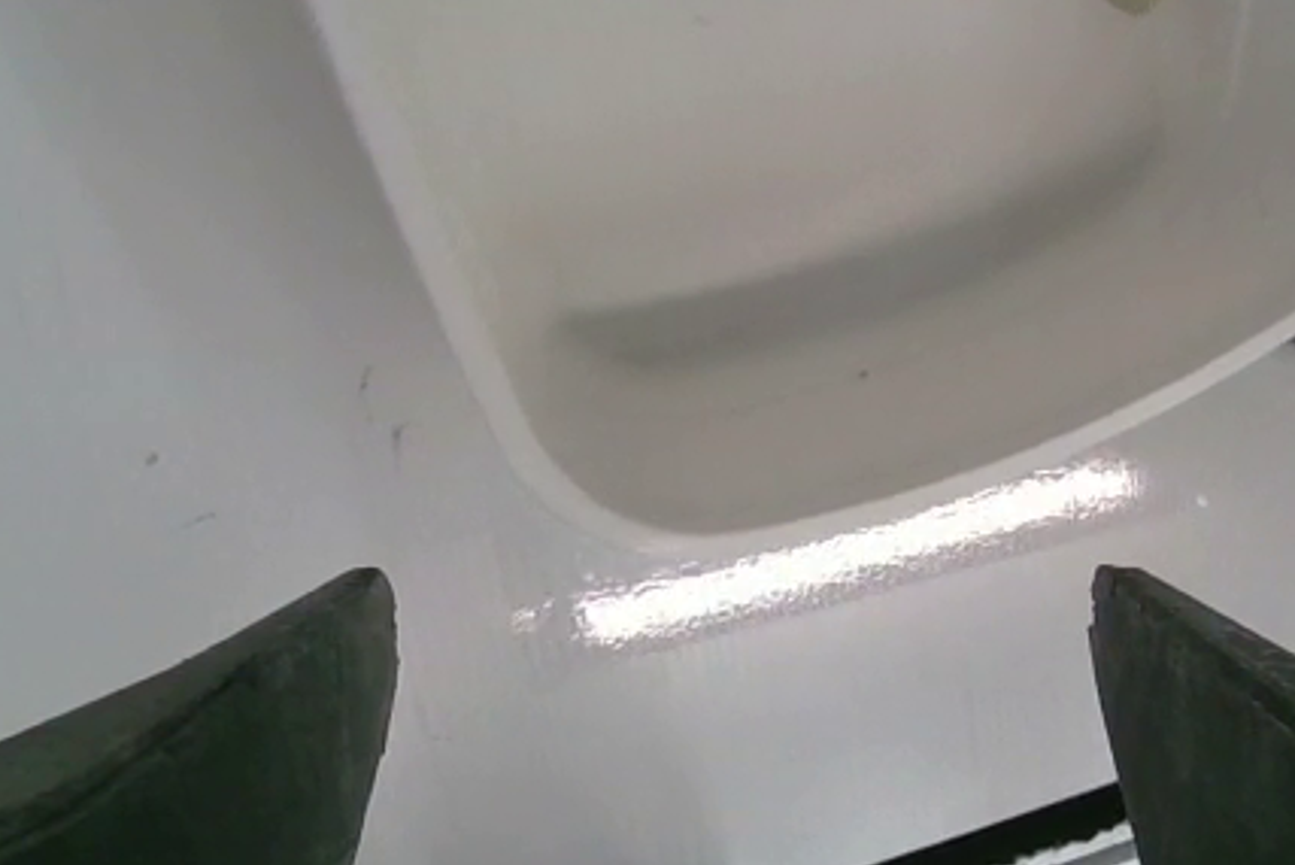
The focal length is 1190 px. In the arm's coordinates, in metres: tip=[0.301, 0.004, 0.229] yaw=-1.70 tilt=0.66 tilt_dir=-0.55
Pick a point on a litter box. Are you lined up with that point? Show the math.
Litter box: pixel (814, 217)
Where the gripper would land if lowered straight down: (531, 319)
Gap right in the picture ≈ 0.088 m
Gap up in the picture ≈ 0.027 m
Picture right, in the arm's axes = (cos(yaw), sin(yaw)) = (cos(-1.70), sin(-1.70)) = (-0.129, -0.992)
Picture up, in the arm's axes = (-sin(yaw), cos(yaw)) = (0.992, -0.129)
Move = gap right × picture right + gap up × picture up = 0.088 × (-0.129, -0.992) + 0.027 × (0.992, -0.129) = (0.015, -0.091) m
New position = tip + move = (0.301, 0.004) + (0.015, -0.091) = (0.316, -0.087) m
Length of the move = √(0.015² + (-0.091)²) = 0.092 m
Lined up (within 0.02 m)? 0.092 ≥ 0.02, so no
